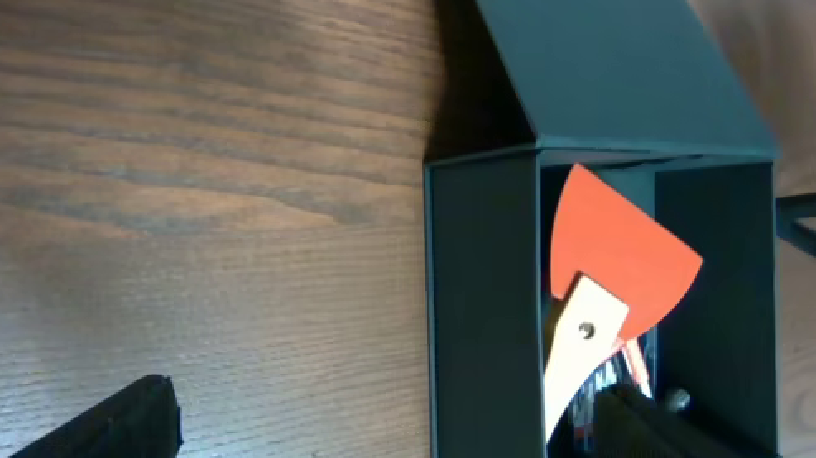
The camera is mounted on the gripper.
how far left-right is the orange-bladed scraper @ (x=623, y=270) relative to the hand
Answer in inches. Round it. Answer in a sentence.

The TCP must translate sideways to align with the orange-bladed scraper @ (x=623, y=270), by 5 in right.

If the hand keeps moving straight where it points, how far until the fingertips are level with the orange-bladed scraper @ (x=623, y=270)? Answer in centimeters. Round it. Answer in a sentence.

The remaining forward travel before the fingers are even with the orange-bladed scraper @ (x=623, y=270) is 18 cm.

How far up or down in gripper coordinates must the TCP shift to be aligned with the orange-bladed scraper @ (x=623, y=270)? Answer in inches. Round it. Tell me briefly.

Move 3 in down.

